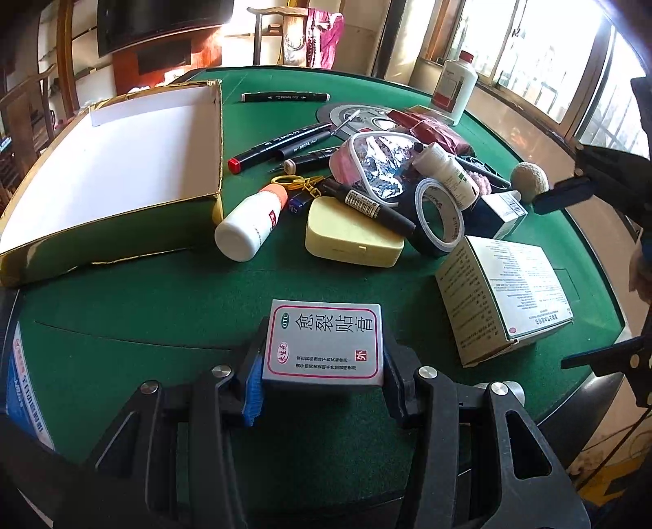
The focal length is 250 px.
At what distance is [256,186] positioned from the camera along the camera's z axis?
0.197 m

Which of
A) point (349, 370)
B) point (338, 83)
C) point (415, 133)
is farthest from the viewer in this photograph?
point (338, 83)

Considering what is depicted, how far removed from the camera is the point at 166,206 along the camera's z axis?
0.115 meters

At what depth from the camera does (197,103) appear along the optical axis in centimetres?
28.9

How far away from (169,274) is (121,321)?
44 mm

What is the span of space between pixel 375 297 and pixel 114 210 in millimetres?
216

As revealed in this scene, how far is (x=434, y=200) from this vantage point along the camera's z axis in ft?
0.616

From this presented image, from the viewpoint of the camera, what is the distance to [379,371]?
0.080 m

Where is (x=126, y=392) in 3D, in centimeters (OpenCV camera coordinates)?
(-10.5, 6.7, 9.0)

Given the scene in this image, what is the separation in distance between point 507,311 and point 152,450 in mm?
155

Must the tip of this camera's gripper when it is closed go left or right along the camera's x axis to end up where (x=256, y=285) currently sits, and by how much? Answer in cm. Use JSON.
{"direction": "left", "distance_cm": 3.9}

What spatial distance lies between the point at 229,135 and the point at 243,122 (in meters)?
0.041

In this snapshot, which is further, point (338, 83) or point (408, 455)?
point (338, 83)

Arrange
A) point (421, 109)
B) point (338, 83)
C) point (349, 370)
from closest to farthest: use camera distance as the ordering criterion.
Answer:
point (349, 370), point (421, 109), point (338, 83)

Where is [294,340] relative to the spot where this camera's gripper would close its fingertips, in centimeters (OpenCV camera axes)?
(-1.0, -0.7, -4.1)

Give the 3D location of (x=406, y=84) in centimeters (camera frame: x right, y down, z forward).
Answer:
(67.8, -148.3, 157.0)

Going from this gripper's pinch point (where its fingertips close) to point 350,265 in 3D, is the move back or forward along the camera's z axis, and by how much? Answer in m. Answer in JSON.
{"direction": "forward", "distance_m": 0.033}

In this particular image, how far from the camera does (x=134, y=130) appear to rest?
0.737ft

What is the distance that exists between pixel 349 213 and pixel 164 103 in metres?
0.350

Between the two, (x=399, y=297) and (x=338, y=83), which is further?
(x=338, y=83)

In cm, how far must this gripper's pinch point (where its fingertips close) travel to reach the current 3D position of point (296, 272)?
4.2

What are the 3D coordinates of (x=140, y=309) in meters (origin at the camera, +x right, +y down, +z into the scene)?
(-0.108, 0.026, 0.119)

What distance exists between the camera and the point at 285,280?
14.9cm

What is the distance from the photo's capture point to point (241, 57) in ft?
4.866

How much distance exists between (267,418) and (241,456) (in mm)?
25

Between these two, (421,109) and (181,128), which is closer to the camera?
(181,128)

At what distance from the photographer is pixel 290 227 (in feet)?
0.571
